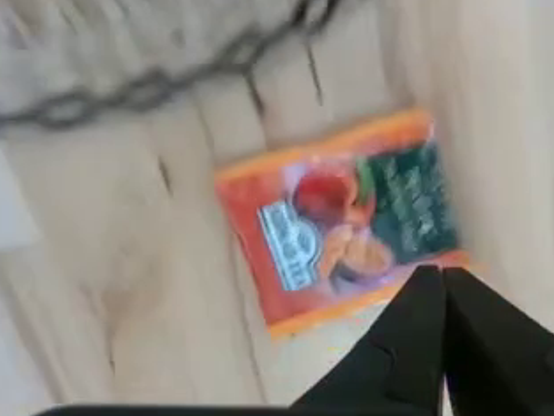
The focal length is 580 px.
1. Which is nearer in depth, the spot at [107, 367] or the spot at [32, 117]?
The spot at [32, 117].
2. Depth reading at the sachet located at [340, 220]?
7.9 inches.
3. Roughly how far is the spot at [107, 367] from the sachet located at [340, 220] in the actual scene?
3.9 inches.
4. quick check: the spot at [445, 338] or the spot at [351, 108] closer to cam?
The spot at [445, 338].
5. Compute the depth of the spot at [390, 103] in camera coordinates.
7.4 inches.
